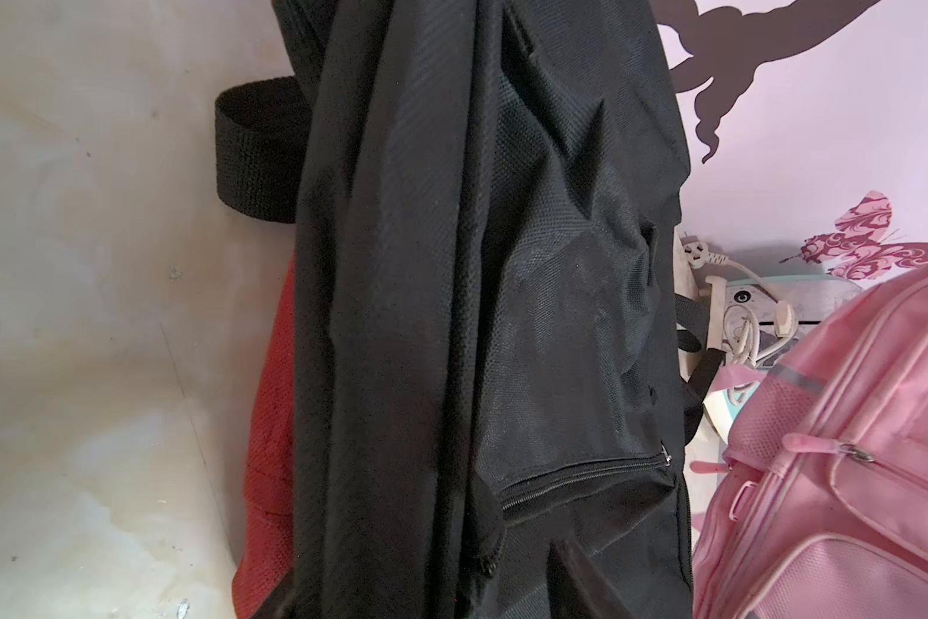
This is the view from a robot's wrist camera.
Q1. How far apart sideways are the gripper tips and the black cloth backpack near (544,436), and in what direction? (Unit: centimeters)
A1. About 4.2 centimeters to the right, I think.

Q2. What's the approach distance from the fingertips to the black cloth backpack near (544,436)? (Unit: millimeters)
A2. Approx. 58 millimeters.

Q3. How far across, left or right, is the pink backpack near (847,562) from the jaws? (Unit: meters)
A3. 0.256 meters to the right or so.

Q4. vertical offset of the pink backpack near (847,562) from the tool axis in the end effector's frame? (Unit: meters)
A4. It's 0.136 meters down in the gripper's frame.

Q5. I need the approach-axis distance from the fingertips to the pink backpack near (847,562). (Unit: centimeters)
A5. Around 9.8 centimeters to go.

